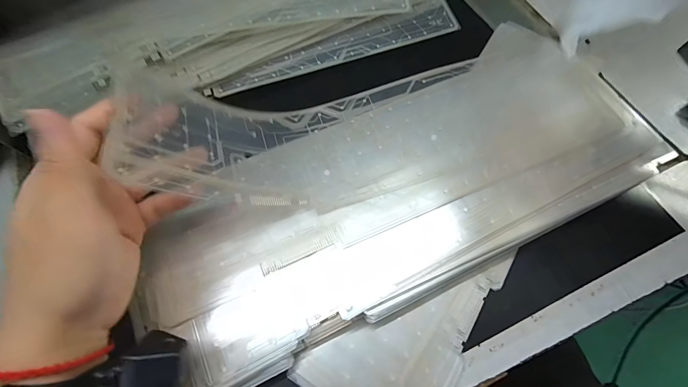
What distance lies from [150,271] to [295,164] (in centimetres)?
14.2

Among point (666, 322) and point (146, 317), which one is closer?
point (146, 317)

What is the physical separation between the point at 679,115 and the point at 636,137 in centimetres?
10.0

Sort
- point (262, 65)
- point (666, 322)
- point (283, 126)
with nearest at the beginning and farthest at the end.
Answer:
point (283, 126) < point (262, 65) < point (666, 322)

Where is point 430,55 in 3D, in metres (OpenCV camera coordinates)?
(0.115, -0.183, 0.449)

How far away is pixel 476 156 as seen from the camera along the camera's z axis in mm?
286

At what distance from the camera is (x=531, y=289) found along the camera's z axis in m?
0.28

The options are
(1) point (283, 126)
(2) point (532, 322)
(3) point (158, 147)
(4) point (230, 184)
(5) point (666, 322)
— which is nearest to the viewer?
(3) point (158, 147)

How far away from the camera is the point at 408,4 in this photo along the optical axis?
355 millimetres

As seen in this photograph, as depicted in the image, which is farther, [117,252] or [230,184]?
[230,184]

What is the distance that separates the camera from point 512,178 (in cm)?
27.7

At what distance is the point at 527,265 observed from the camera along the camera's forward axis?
0.28m

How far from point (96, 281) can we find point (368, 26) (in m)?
0.35

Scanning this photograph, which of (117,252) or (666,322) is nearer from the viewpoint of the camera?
(117,252)

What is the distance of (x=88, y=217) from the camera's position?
17.7cm

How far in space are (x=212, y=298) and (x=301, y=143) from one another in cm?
14.6

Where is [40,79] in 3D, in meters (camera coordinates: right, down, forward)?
(-0.272, -0.102, 0.303)

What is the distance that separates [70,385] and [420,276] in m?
0.22

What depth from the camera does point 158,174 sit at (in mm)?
203

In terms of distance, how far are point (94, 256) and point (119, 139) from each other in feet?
0.22

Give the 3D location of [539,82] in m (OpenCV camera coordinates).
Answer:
(0.184, -0.105, 0.319)

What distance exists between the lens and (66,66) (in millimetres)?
308

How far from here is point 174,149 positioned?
8.92 inches
